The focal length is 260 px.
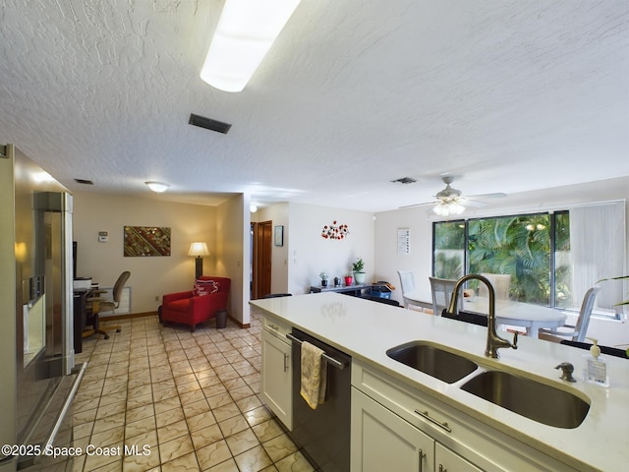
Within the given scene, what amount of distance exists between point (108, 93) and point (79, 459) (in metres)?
2.35

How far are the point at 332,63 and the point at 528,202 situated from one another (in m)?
4.52

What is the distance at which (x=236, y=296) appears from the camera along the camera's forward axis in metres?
4.67

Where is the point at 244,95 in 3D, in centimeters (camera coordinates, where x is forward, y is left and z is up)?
(160, 43, 86)

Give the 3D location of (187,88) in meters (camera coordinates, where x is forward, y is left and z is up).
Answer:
(1.54, 0.75, 0.86)

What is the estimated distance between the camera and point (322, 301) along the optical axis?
2514mm

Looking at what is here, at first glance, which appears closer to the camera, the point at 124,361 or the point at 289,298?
the point at 289,298

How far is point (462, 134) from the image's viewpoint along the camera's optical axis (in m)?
2.11

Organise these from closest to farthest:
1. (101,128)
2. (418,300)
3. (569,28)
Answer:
(569,28), (101,128), (418,300)

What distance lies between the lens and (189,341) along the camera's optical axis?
3820 millimetres

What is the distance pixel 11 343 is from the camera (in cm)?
81

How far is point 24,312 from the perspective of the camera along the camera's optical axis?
0.88m

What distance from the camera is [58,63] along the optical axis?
51.9 inches

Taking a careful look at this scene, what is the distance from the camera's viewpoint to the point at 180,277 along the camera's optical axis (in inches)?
219

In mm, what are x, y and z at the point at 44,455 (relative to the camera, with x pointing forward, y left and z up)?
(910, 936, -762)

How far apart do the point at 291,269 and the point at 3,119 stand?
4183 mm

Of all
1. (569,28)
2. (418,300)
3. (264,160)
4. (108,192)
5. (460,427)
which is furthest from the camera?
(108,192)

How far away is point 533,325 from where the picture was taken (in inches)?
108

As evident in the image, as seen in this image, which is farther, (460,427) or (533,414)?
(533,414)

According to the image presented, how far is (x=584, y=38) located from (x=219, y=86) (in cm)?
165

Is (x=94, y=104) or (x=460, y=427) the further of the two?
(x=94, y=104)

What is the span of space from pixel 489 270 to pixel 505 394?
4296mm

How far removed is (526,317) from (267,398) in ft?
9.00
